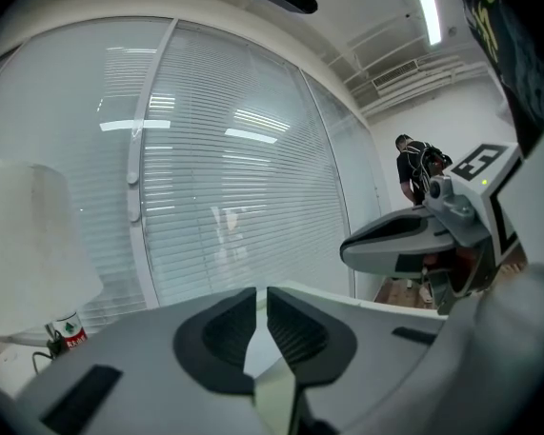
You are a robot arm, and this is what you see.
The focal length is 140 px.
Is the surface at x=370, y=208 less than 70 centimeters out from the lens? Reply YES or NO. NO
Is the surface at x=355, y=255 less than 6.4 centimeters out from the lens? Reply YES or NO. NO
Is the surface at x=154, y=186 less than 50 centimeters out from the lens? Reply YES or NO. YES
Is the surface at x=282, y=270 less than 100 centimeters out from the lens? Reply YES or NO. YES
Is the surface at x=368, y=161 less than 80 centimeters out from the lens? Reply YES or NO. NO
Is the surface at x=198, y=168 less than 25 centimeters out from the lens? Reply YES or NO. NO
